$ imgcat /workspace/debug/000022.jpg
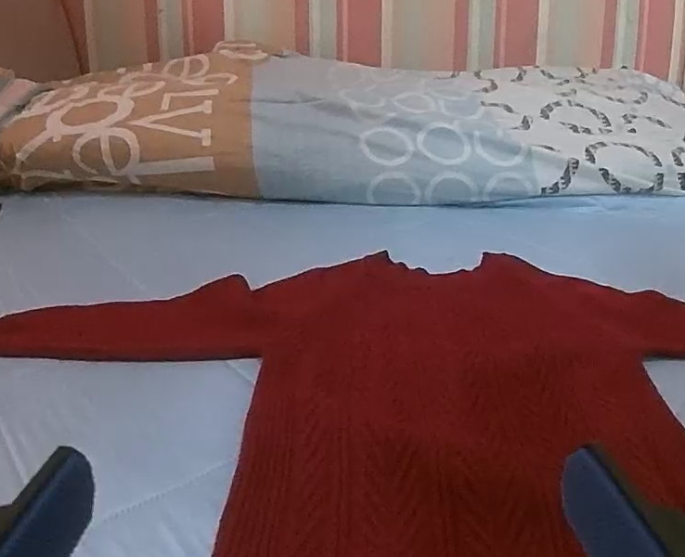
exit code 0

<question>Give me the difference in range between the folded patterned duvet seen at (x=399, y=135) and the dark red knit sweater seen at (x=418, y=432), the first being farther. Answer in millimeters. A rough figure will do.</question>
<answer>497</answer>
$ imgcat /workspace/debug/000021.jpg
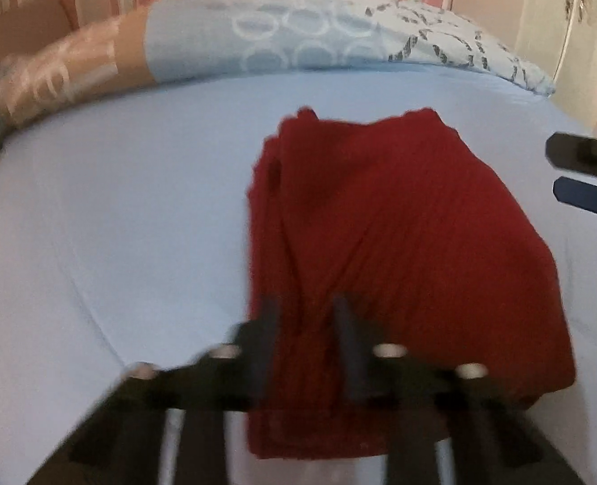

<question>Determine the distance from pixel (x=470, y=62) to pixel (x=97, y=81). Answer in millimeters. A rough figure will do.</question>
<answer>883</answer>
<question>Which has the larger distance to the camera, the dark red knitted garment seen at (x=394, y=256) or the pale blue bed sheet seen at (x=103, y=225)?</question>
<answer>pale blue bed sheet</answer>
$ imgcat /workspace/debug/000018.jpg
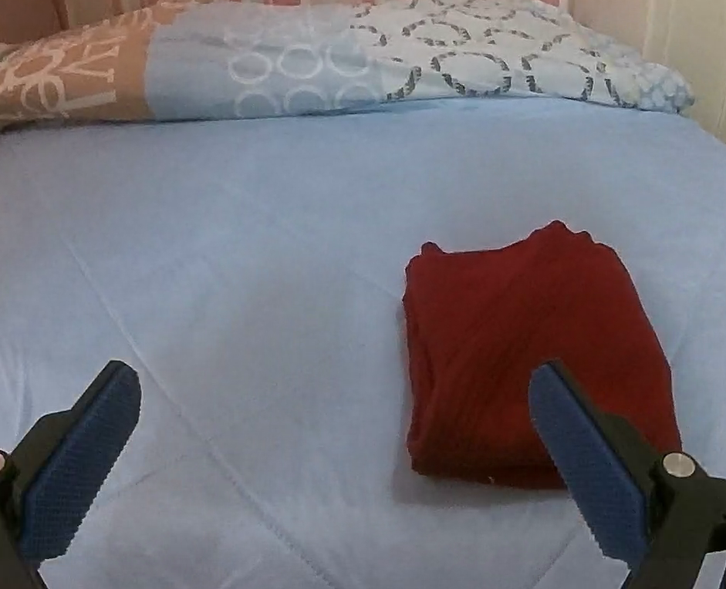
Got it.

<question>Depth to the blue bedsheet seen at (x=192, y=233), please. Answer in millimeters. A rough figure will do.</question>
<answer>578</answer>
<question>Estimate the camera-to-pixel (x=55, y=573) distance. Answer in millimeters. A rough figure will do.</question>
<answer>245</answer>
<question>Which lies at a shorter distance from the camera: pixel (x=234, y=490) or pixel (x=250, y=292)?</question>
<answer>pixel (x=234, y=490)</answer>
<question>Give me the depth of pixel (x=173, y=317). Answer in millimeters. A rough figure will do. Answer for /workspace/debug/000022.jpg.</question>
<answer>651</answer>
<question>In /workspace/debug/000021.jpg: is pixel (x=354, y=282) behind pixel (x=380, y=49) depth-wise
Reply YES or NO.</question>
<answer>NO</answer>
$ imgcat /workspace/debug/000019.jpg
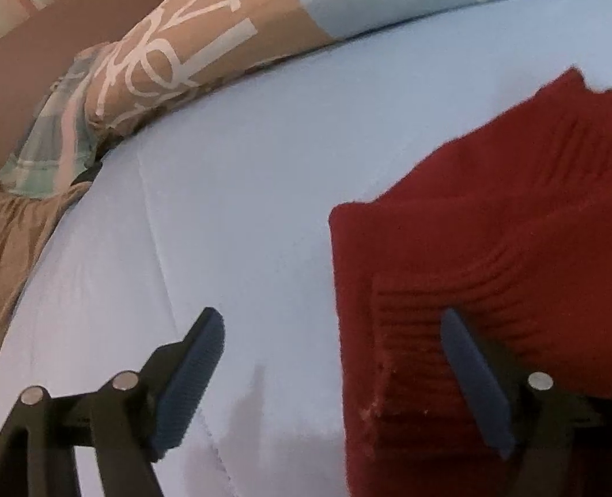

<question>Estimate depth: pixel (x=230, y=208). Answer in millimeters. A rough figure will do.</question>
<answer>274</answer>
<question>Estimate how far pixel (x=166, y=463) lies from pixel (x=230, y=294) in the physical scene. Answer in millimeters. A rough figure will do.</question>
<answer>110</answer>
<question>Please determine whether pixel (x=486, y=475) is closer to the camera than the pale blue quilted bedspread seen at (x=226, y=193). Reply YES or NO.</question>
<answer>YES</answer>
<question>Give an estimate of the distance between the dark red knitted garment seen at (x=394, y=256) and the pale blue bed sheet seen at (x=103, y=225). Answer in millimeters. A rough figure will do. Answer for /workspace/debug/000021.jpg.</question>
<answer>272</answer>
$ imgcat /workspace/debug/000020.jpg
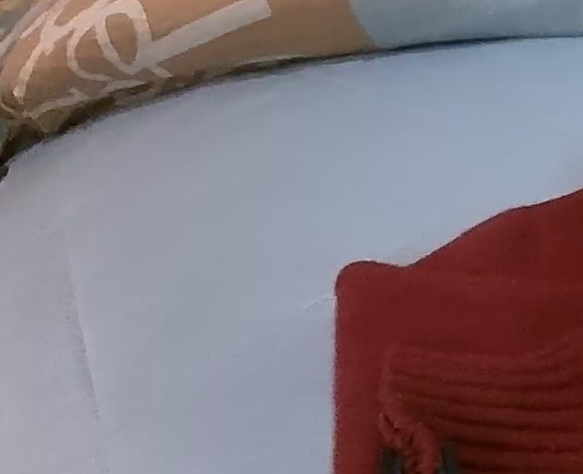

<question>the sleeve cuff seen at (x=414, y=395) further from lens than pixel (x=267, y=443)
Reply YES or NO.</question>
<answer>NO</answer>
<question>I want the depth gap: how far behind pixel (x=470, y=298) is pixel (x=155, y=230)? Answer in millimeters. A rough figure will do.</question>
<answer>164</answer>
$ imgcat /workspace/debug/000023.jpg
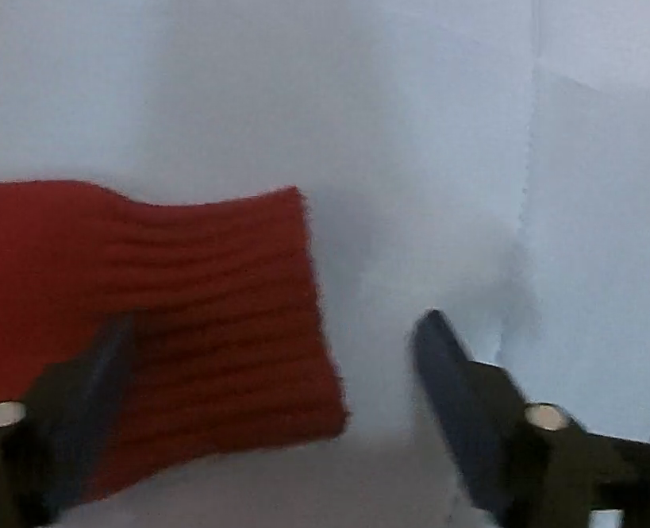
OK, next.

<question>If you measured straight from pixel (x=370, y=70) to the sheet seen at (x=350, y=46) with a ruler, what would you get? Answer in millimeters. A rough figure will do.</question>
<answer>15</answer>
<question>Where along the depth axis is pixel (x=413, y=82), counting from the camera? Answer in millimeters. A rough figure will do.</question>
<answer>177</answer>
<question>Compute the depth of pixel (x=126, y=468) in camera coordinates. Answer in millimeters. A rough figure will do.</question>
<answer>102</answer>
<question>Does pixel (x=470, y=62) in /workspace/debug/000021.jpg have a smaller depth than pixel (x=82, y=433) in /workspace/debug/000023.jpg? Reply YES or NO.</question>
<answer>NO</answer>
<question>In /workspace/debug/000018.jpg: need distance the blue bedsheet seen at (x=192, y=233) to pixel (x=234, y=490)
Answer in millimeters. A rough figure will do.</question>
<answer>362</answer>
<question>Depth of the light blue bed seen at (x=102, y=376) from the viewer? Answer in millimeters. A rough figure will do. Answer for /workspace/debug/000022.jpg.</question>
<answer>556</answer>
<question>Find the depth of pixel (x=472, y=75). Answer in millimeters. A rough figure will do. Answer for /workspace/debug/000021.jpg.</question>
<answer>494</answer>
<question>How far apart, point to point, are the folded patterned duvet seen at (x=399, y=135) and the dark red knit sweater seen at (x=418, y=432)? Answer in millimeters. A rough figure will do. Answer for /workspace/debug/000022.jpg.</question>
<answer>628</answer>
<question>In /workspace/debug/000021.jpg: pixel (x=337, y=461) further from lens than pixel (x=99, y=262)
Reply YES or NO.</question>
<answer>NO</answer>
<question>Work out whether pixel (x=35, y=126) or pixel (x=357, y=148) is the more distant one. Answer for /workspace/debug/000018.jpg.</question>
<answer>pixel (x=35, y=126)</answer>
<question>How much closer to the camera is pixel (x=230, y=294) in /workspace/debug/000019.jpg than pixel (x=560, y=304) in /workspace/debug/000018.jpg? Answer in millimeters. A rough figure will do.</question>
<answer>157</answer>
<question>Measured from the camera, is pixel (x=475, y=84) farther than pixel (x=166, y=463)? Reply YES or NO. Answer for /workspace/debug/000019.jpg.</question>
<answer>YES</answer>
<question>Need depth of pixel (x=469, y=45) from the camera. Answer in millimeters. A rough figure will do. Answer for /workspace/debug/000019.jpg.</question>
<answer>251</answer>
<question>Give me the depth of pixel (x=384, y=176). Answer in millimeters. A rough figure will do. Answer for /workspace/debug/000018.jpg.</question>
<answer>692</answer>
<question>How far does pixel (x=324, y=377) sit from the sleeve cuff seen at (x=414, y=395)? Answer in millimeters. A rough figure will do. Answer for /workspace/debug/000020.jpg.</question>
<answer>52</answer>
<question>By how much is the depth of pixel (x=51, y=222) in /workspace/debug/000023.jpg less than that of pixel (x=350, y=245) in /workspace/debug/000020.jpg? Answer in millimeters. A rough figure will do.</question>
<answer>123</answer>
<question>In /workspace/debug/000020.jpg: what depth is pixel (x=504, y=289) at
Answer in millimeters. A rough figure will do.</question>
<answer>168</answer>
